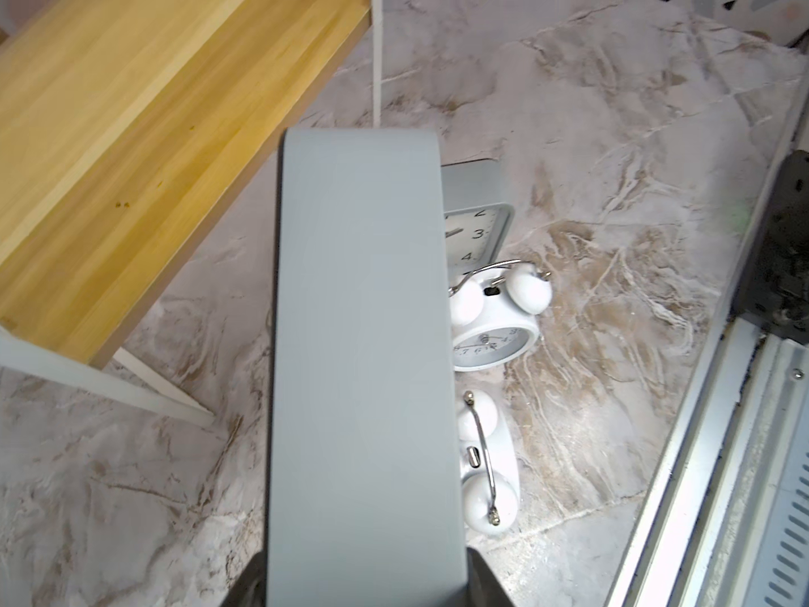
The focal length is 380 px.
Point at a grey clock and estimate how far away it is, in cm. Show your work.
Pixel: (360, 353)
Endpoints: (271, 403), (454, 403)
Size in the image = 454 − 271 = 183 px
Real size ≈ 3.8 cm
Depth = focal length × real size ÷ size in the image = 380 × 3.8 ÷ 183 = 7.9 cm
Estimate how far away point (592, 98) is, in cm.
43.8
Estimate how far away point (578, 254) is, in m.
0.383
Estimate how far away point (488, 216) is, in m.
0.289
